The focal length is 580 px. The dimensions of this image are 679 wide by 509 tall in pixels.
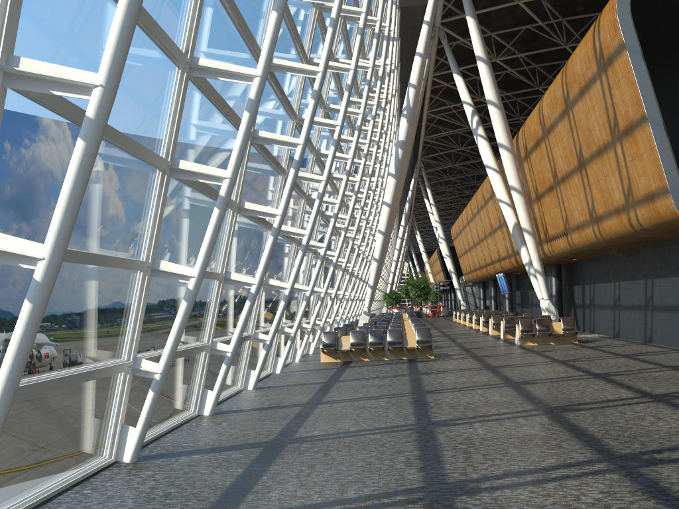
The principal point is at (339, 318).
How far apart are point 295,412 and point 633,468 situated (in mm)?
5003

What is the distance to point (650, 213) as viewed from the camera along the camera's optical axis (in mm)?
13499

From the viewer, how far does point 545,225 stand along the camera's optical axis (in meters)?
22.2

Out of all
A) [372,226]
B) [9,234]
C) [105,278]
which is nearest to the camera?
[9,234]

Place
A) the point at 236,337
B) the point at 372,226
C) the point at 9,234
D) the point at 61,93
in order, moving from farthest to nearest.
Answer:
1. the point at 372,226
2. the point at 236,337
3. the point at 9,234
4. the point at 61,93

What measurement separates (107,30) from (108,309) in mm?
2552

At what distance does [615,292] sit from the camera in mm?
20879

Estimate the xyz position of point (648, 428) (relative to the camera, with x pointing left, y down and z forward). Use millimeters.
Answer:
(-3688, 1321, 6984)

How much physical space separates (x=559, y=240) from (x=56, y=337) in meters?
19.2

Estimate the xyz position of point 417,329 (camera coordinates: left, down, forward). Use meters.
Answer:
(-2.24, 0.32, 16.82)

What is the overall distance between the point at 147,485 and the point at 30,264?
8.88ft

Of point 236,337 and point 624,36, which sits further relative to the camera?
point 624,36

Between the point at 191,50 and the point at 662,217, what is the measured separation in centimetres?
1116

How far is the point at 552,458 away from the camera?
5895 millimetres

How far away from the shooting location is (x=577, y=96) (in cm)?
1561

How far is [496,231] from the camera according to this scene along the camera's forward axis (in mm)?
31664

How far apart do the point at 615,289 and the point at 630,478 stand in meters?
17.6

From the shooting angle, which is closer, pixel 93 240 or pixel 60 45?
pixel 60 45

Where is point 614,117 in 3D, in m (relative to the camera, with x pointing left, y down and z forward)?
(-6.51, -4.75, 13.84)

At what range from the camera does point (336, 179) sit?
670 inches

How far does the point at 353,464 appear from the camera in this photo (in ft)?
19.6

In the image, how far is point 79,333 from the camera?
5428 mm

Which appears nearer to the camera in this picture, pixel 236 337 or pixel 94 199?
pixel 94 199
